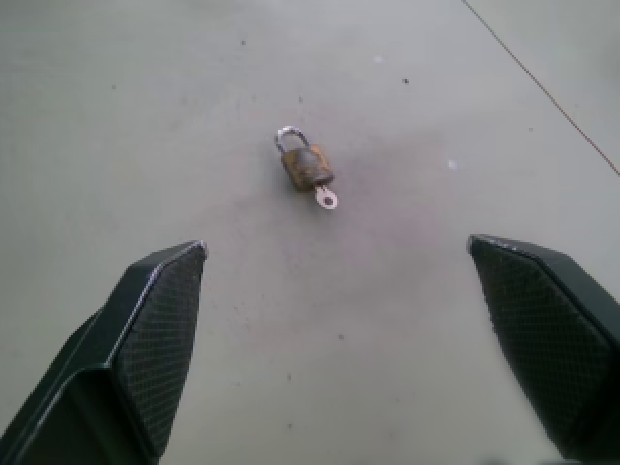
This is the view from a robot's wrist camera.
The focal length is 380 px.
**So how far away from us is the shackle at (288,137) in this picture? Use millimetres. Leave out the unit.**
240

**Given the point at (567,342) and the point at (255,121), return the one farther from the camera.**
point at (255,121)

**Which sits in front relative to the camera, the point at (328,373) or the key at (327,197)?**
point at (328,373)

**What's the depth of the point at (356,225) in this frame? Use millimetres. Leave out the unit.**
216

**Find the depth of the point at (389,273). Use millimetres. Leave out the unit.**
202

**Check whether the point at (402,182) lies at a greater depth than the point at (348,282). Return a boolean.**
true

